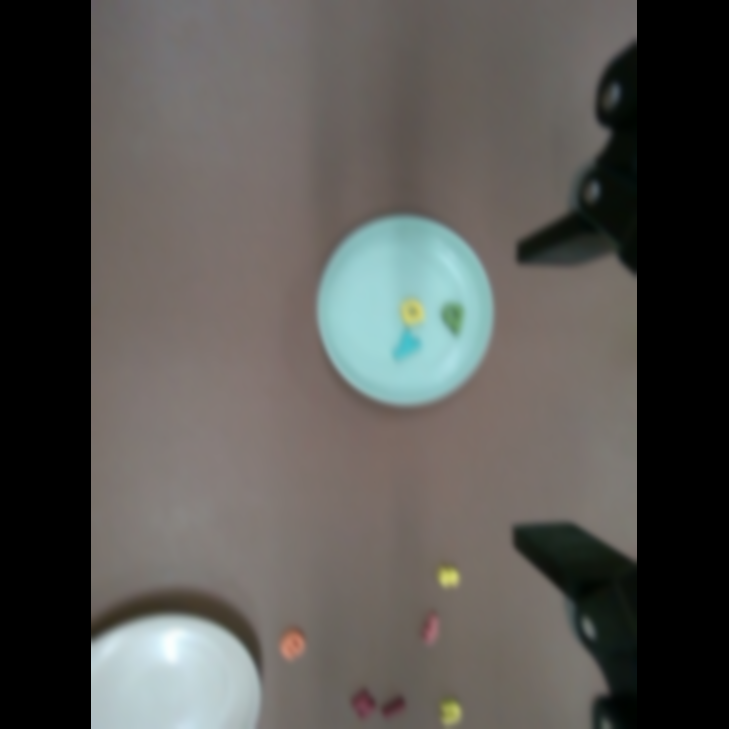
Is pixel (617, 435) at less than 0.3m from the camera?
no
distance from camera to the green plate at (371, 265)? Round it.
The depth is 0.47m.
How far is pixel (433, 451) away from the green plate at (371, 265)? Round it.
The distance is about 0.23m.
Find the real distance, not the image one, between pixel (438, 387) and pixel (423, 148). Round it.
Just about 0.27m.
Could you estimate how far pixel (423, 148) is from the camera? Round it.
The depth is 0.49m.
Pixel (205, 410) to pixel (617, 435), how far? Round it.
Roughly 0.53m.
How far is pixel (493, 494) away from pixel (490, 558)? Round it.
Estimated: 0.08m.
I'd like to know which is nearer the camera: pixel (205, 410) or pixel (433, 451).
Going with pixel (205, 410).
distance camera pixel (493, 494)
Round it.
0.54m.
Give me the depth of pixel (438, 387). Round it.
The depth is 0.49m.
